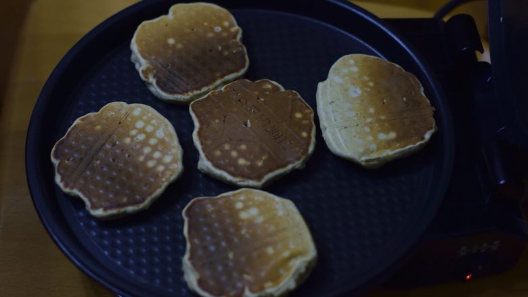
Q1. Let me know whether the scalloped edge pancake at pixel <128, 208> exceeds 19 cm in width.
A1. No

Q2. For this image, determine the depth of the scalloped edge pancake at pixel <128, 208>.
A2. 64.2 cm

